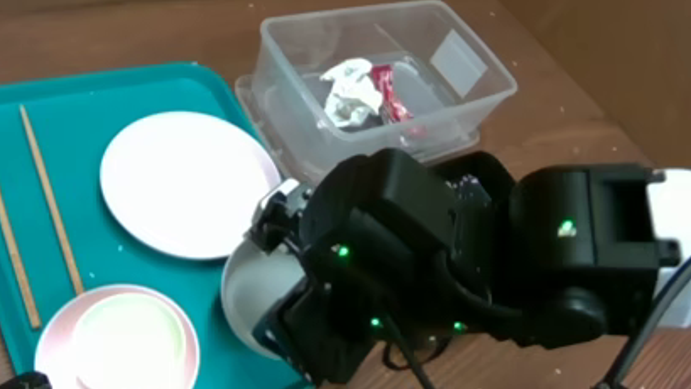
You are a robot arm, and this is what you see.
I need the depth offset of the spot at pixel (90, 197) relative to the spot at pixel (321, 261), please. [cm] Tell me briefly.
by 24 centimetres

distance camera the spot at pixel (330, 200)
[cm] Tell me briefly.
Depth: 30 centimetres.

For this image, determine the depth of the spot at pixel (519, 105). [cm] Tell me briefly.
90 centimetres, roughly.

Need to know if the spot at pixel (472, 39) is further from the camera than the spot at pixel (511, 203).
yes

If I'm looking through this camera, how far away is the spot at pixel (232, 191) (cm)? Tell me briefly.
Around 59 centimetres.

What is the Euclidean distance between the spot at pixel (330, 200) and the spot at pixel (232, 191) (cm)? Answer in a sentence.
The distance is about 31 centimetres.

